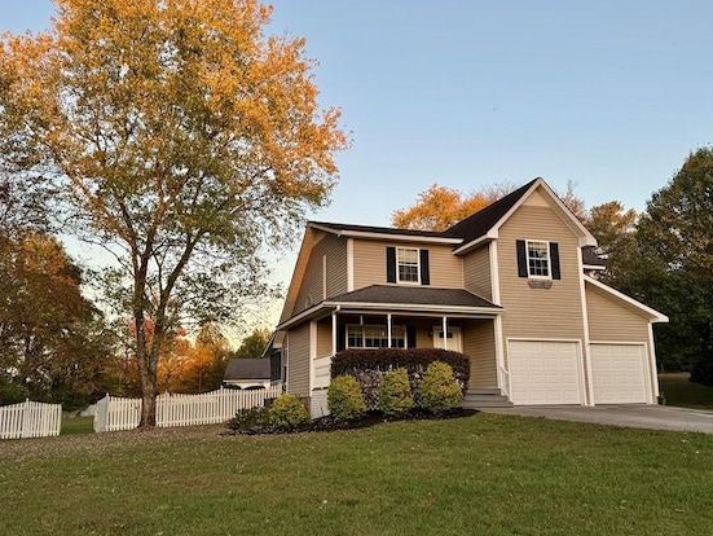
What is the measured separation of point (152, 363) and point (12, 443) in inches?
171

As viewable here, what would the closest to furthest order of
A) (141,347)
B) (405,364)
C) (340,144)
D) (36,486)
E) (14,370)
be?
(36,486)
(405,364)
(141,347)
(340,144)
(14,370)

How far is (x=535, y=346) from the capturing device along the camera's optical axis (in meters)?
18.6

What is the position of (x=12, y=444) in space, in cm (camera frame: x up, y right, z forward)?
(-454, -885, 1535)

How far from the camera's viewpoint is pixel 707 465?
8135 millimetres

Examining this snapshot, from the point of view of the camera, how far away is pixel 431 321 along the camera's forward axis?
19070 millimetres

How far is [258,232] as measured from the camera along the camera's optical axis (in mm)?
19923

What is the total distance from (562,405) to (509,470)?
10.9 metres

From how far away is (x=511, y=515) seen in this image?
6126mm

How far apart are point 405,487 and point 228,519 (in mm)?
2230

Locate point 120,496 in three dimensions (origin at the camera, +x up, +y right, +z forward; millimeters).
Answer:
(-2846, -2935, 7462)

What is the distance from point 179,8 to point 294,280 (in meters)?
10.7

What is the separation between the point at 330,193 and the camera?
2128cm

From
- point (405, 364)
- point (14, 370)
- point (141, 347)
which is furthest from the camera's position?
point (14, 370)

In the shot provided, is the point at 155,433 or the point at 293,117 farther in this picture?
the point at 293,117

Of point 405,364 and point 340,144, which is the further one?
point 340,144

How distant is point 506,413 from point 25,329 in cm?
1571

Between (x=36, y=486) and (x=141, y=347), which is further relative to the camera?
(x=141, y=347)

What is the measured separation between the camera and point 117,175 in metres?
16.3

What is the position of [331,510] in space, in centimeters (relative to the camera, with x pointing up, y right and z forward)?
(-260, -26, 646)

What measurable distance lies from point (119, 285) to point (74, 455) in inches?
261

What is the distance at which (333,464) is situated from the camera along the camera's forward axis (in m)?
8.99

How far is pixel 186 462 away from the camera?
32.0 feet
